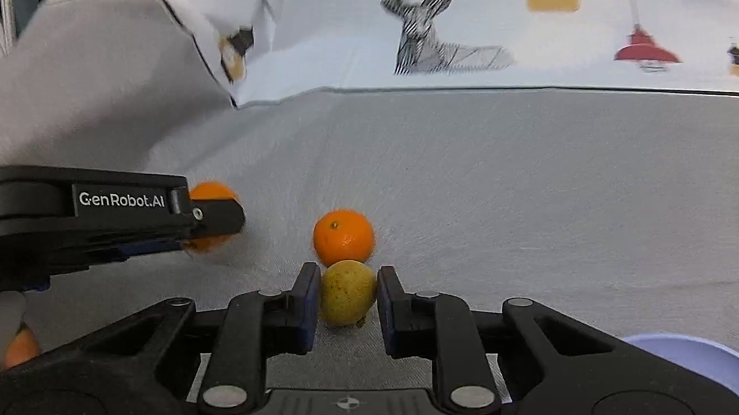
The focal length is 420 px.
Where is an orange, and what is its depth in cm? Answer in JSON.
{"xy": [344, 236], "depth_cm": 25.0}
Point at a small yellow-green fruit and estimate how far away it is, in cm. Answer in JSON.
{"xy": [347, 293], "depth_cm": 13.1}
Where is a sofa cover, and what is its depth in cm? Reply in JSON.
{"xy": [551, 193], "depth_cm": 26.7}
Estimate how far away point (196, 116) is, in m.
0.399
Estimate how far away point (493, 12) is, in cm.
41.8
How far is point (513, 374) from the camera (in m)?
0.076
